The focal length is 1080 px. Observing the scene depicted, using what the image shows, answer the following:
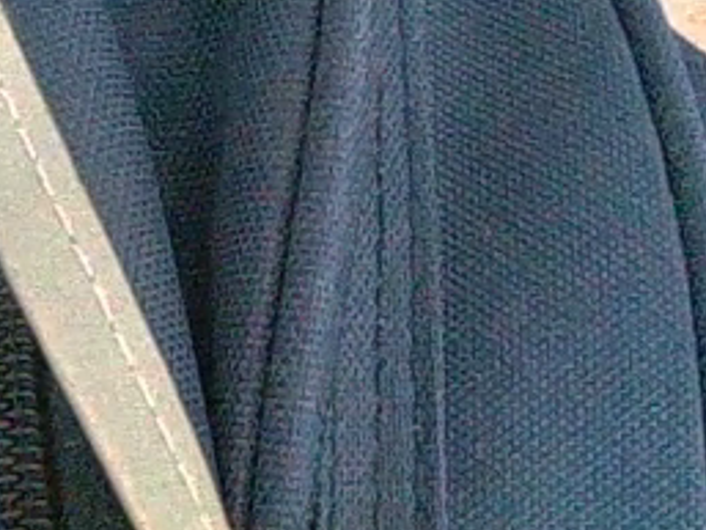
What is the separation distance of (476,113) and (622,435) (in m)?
0.040

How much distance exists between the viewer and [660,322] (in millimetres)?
126

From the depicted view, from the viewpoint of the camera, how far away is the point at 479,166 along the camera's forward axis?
127mm

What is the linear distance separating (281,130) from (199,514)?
3.9 cm

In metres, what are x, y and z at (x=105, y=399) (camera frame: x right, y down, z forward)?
(-0.020, 0.011, 0.085)

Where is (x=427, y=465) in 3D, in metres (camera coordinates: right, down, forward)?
(0.007, 0.020, 0.112)

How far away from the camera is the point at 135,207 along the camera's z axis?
9.6 centimetres

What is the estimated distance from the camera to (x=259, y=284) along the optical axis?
100 millimetres

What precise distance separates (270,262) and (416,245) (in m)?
0.023

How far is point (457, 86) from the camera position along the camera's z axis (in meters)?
0.128

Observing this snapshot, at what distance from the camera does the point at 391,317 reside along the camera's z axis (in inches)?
4.49

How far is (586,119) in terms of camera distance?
0.428ft

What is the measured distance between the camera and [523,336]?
12.3cm

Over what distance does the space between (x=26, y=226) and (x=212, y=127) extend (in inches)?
1.19

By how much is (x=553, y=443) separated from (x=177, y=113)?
0.054m

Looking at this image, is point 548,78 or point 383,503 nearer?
point 383,503

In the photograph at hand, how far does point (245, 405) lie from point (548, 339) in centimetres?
4.2

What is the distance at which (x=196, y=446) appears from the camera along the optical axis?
0.089 meters

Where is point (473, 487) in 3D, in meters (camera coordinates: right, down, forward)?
(0.012, 0.023, 0.116)

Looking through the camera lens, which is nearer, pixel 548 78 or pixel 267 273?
pixel 267 273
